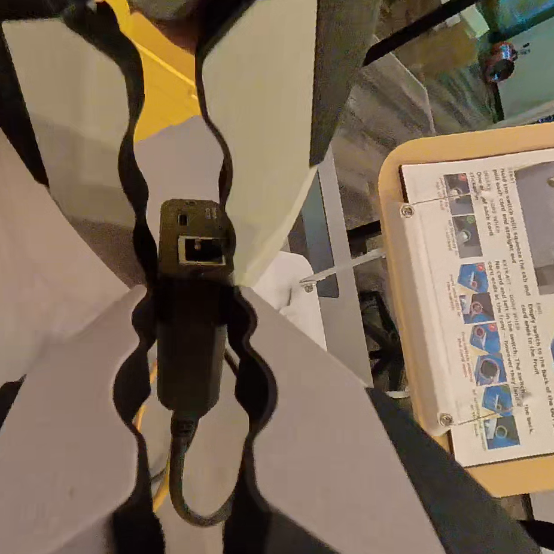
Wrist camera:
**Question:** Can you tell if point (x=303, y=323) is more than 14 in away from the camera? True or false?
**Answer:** true

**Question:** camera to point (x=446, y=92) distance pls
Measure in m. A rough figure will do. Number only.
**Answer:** 5.20

